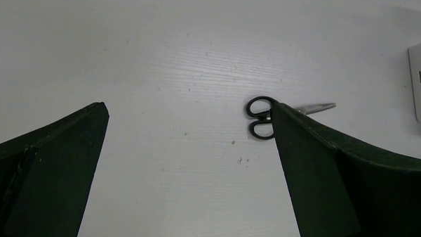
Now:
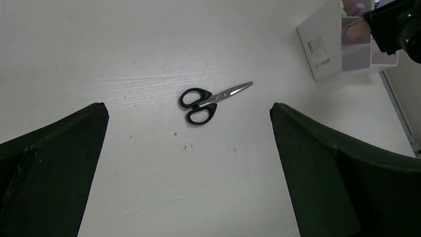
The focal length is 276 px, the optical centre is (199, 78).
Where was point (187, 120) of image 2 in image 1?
[250, 131]
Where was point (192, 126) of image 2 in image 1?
[253, 138]
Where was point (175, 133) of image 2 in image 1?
[233, 142]
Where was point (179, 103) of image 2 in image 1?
[245, 110]
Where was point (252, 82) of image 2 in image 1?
[334, 104]
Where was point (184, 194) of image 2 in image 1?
[227, 211]
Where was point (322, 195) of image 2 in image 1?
on the gripper
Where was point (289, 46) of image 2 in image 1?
[393, 70]
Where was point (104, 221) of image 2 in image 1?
[139, 214]
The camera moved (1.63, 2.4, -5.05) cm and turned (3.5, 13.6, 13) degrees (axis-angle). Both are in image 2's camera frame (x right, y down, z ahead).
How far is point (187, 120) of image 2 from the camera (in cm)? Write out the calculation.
Same point in image 1: (250, 131)
Lens distortion: small
Without the rotation = (250, 131) rotated by (-3.5, -13.6, -13) degrees = (197, 142)
Shift in y = 142 − 120 = 22 px
Pixels from centre = 142 − 78 = 64 px
Depth = (focal length × move down − pixels from centre × move ahead) / shift = (276 × 2.4 − 64 × (-5.05)) / 22 = (662.4 − (-323.2)) / 22 = 985.6 / 22 = 44.8 cm
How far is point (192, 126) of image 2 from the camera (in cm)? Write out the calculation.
Same point in image 1: (253, 138)
Lens distortion: small
Without the rotation = (253, 138) rotated by (-3.5, -13.6, -13) degrees = (201, 148)
Shift in y = 148 − 126 = 22 px
Pixels from centre = 148 − 78 = 70 px
Depth = (focal length × move down − pixels from centre × move ahead) / shift = (276 × 2.4 − 70 × (-5.05)) / 22 = (662.4 − (-353.5)) / 22 = 1015.9 / 22 = 46.2 cm
